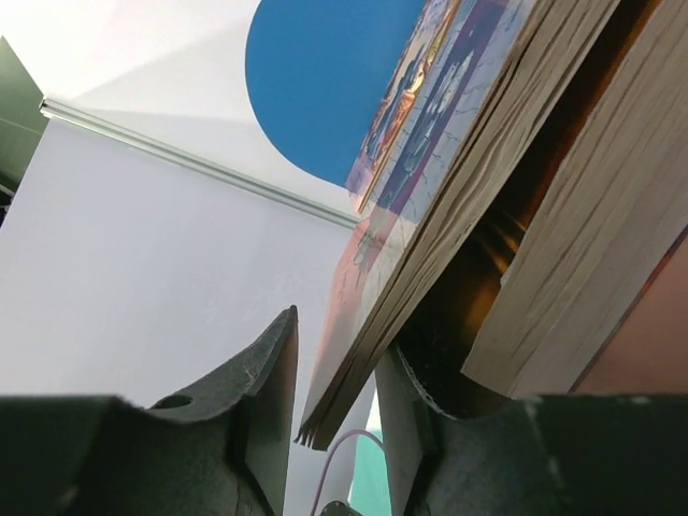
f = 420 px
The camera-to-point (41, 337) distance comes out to 35.3 inches.
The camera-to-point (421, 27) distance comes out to 13.3 inches.
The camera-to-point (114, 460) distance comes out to 1.3 inches.
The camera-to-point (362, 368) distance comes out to 4.3 inches.
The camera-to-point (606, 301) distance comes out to 4.3 inches.
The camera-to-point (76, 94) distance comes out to 33.2 inches.
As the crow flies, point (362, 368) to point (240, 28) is 21.2 inches.
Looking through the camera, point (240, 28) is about 20.6 inches away.
